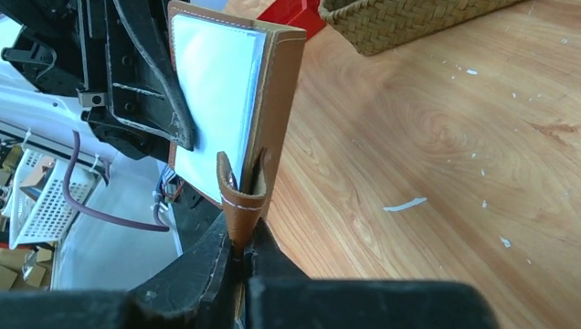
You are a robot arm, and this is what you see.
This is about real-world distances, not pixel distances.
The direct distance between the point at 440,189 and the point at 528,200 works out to 5.3 centimetres.
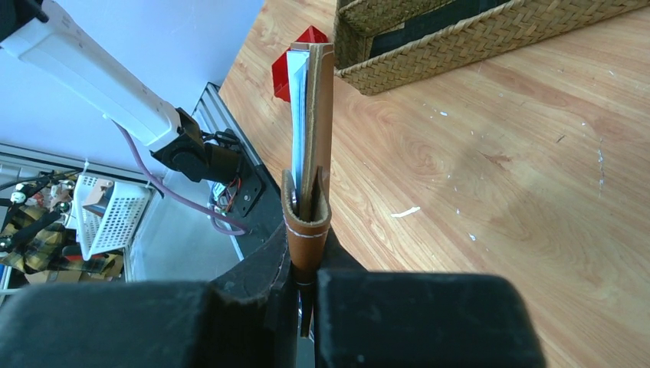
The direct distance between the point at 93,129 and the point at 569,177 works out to 84.7 centimetres.
